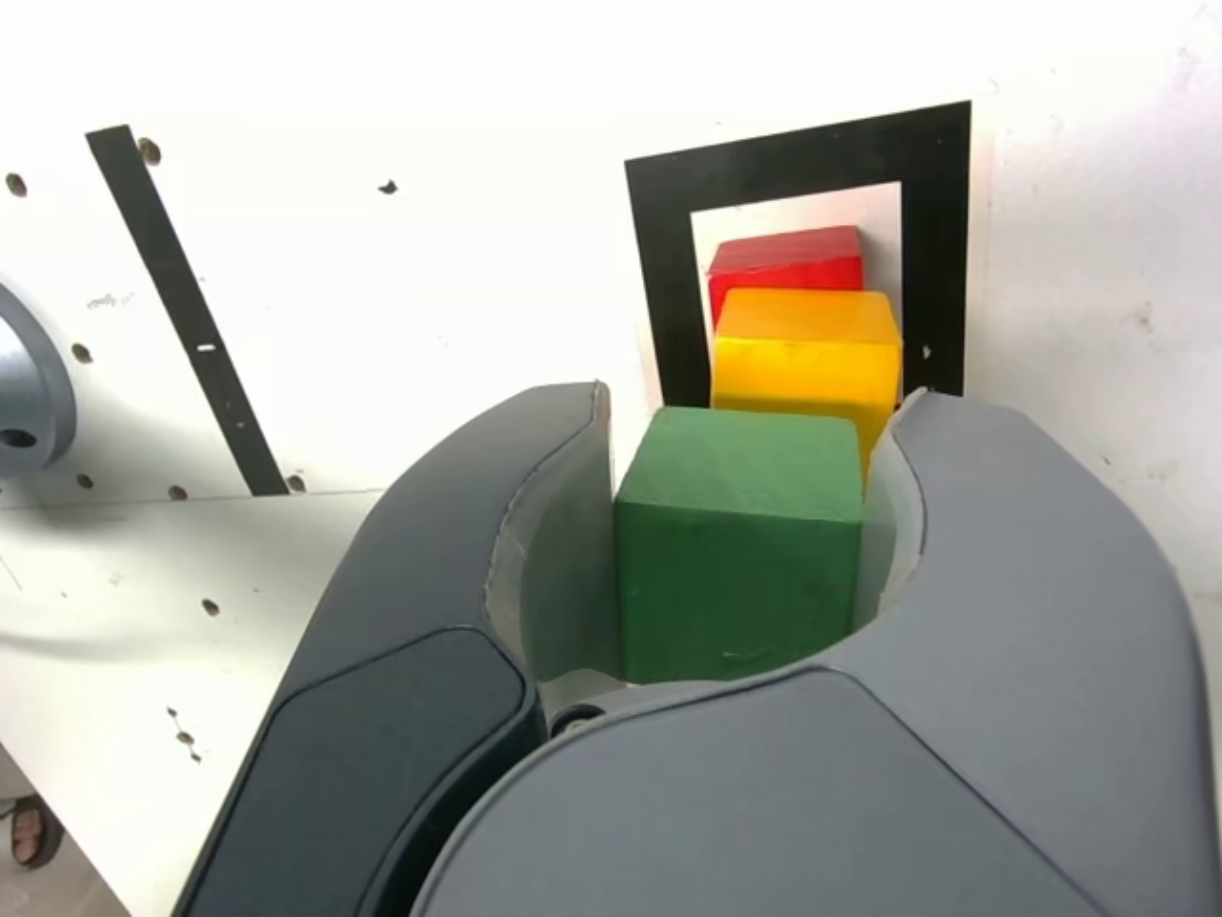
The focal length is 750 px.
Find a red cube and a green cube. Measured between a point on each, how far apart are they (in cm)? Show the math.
Red cube: at (787, 258), depth ~ 19.8 cm
Green cube: at (736, 539), depth ~ 11.8 cm
Difference across the image ~ 7.2 cm
Depth difference = 19.8 - 11.8 = 8.0 cm
Straight-line distance = sqrt(difference across the image**2 + depth difference**2) = sqrt(7.2**2 + 8.0**2) = 10.8 cm
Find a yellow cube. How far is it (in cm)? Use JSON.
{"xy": [804, 358], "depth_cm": 16.1}
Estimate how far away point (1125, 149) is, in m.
0.198
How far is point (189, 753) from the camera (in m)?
0.438
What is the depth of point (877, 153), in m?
0.211
